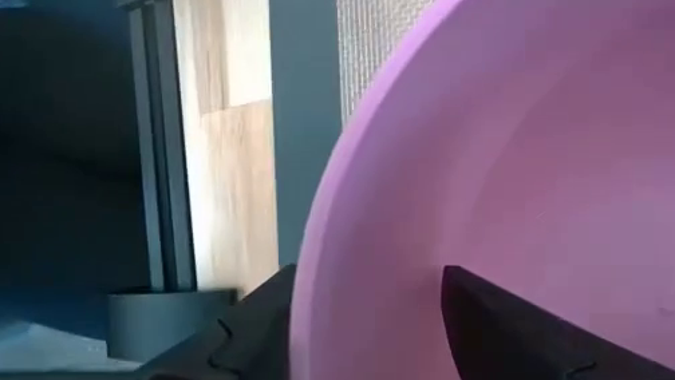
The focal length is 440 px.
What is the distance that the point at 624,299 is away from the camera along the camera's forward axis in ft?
0.354

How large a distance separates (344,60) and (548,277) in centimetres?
8.2

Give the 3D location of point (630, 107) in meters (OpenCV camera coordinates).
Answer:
(0.068, -0.019, 0.103)

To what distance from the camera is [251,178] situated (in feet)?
0.488

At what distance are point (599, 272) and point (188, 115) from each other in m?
0.138

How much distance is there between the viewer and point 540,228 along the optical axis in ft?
0.364

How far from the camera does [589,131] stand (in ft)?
0.347

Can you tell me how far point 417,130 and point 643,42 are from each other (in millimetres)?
59

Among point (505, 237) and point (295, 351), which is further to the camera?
point (505, 237)

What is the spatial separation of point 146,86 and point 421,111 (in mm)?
126

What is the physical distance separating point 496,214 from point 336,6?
7.9cm

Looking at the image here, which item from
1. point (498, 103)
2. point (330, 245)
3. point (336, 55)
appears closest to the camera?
point (330, 245)

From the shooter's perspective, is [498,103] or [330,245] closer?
[330,245]

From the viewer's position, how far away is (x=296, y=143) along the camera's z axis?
14.2 cm

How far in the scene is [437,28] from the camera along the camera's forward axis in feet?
0.210

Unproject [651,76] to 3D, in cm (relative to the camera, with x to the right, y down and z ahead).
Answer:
(7.1, -2.5, 10.0)

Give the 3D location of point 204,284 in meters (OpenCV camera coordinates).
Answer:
(-0.047, 0.033, 0.153)

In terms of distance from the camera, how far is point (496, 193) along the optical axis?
110 millimetres

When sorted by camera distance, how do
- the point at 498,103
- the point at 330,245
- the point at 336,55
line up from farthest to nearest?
the point at 336,55 → the point at 498,103 → the point at 330,245

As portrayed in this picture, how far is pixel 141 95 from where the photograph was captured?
166 millimetres

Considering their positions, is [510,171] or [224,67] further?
[224,67]

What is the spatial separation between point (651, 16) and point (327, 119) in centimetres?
8.3

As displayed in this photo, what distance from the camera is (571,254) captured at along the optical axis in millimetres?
110
